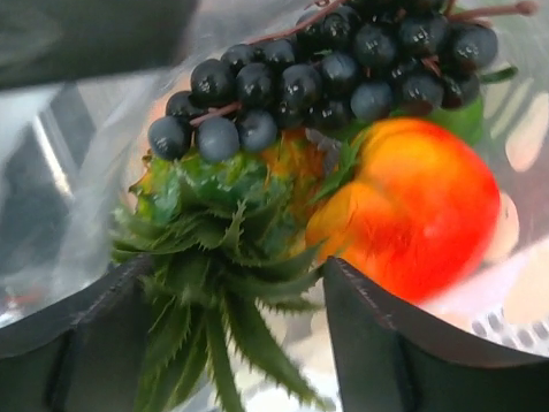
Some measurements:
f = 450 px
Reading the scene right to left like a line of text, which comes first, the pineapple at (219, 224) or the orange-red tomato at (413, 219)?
the orange-red tomato
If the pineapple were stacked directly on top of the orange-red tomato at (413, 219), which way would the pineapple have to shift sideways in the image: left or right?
right
